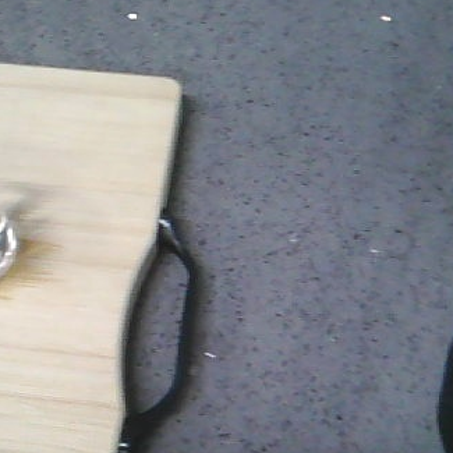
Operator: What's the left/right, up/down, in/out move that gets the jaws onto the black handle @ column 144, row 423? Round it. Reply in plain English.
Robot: Using the gripper's own axes, the move from the fingertips to the black handle @ column 144, row 423 is 0.02 m left, 0.11 m down and 0.12 m forward.
